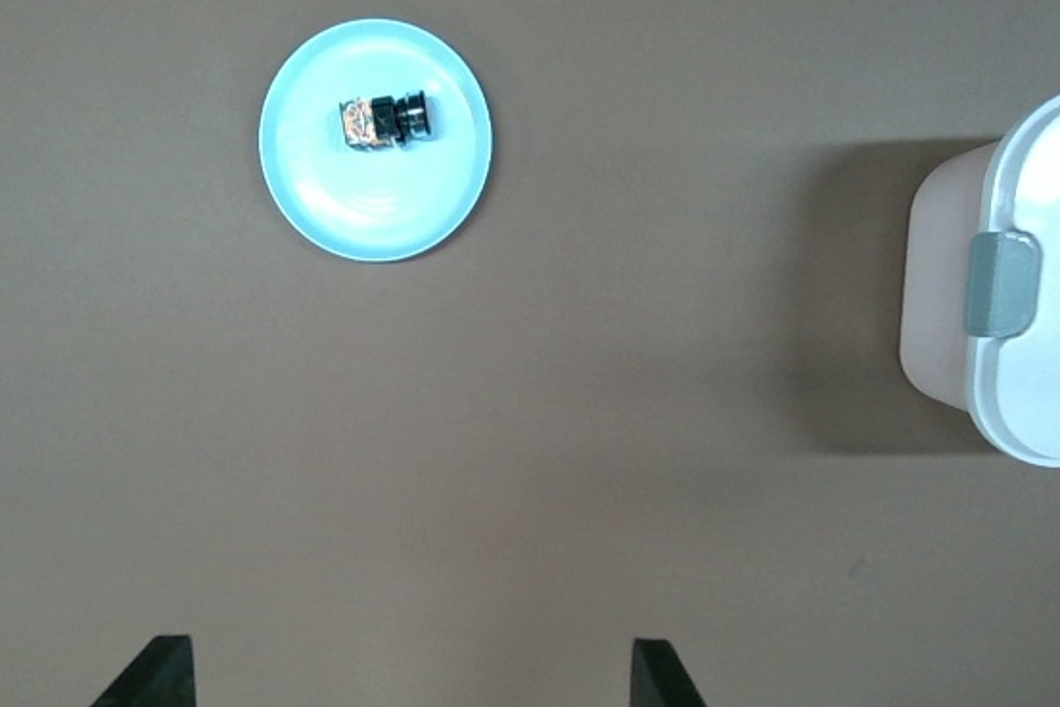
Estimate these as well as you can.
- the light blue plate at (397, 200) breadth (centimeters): 18.6
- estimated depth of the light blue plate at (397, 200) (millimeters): 605
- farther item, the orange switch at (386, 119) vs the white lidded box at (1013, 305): orange switch
